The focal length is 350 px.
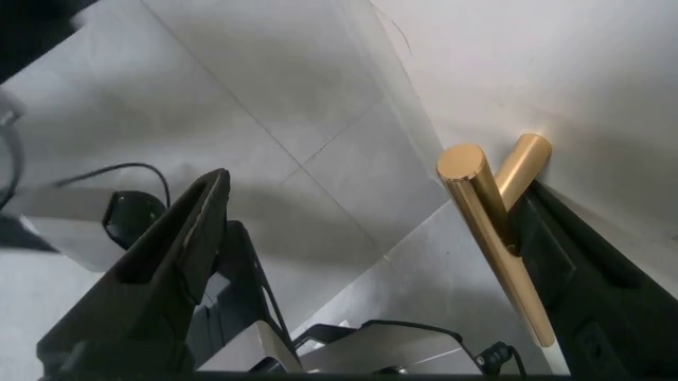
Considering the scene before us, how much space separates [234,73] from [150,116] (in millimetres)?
155

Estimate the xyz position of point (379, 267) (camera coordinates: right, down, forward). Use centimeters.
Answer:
(11.2, 20.8, 92.1)

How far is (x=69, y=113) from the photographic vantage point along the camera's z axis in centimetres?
53.8

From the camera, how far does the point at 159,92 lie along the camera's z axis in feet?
1.80

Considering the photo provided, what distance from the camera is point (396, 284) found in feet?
2.82

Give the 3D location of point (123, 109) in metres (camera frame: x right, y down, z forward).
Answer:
(-0.344, -0.128, 0.553)

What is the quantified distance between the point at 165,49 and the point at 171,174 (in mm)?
215

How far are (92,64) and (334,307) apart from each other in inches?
30.08

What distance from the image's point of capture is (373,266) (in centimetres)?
92.9

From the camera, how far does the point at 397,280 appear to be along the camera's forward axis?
2.823 ft

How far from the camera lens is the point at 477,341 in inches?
26.57

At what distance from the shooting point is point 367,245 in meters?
0.87

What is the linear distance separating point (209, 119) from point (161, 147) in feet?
0.31

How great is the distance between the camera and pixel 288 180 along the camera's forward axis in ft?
2.27

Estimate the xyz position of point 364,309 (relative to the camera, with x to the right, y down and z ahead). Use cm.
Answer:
(7.0, 31.1, 89.2)

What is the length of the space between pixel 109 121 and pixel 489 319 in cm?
77.3

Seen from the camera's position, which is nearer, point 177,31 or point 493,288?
point 177,31

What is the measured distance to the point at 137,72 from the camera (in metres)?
0.53

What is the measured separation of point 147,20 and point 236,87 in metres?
0.15
